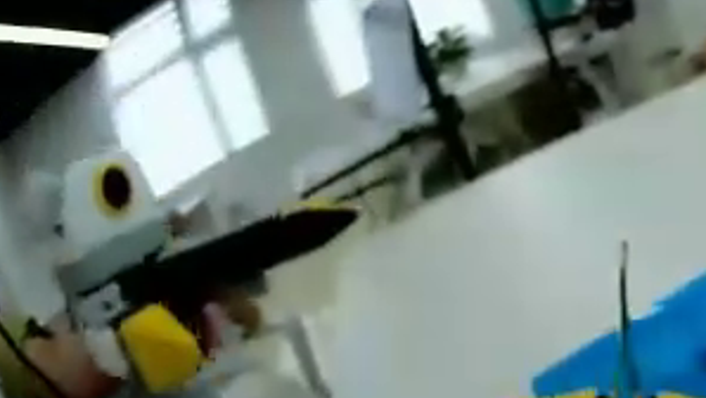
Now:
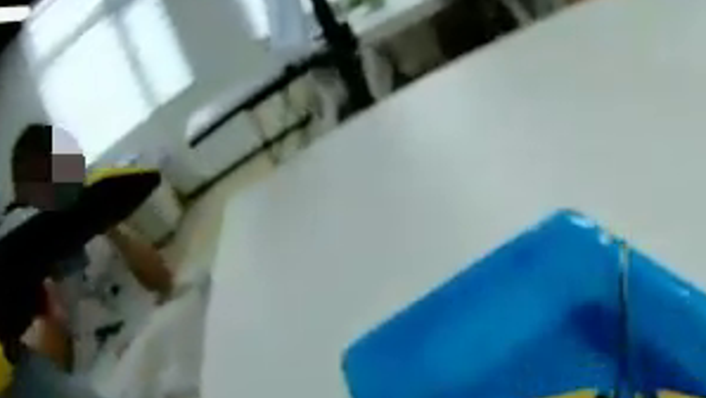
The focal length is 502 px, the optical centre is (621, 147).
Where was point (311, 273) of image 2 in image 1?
[451, 321]
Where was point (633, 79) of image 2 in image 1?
out of view
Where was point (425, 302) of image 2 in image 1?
[608, 339]
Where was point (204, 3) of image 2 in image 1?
[287, 56]
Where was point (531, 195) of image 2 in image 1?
[663, 261]
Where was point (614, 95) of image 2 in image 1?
out of view
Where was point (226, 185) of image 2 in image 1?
hidden
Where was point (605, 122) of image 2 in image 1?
out of view
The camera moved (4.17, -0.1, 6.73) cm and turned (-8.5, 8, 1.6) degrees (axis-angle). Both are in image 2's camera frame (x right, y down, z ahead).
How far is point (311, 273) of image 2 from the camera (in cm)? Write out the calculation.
Match in image 1: (451, 321)
Lens distortion: too large to triangulate
Depth ≈ 33.1 cm
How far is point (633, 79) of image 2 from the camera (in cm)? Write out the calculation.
Match in image 1: out of view, so can't triangulate
Depth ≈ 47.8 cm
